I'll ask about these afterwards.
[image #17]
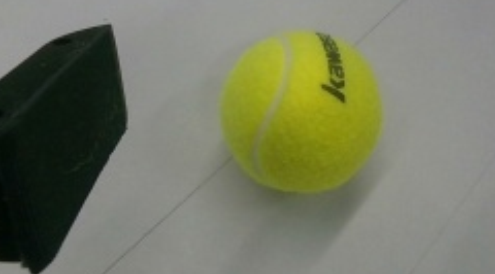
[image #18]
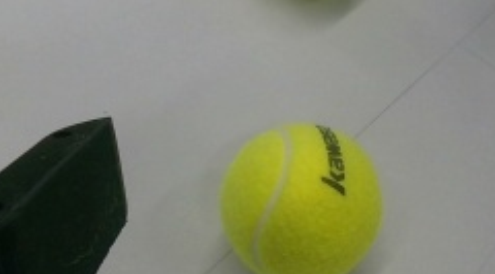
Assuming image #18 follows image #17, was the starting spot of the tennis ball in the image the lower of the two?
no
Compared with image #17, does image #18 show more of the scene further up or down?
up
